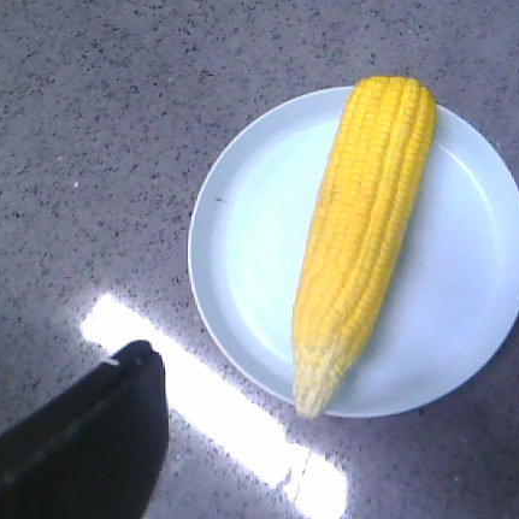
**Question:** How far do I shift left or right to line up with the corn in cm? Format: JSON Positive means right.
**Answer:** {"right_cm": 0.7}

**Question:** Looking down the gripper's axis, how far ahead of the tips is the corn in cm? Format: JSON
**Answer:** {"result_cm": 17.0}

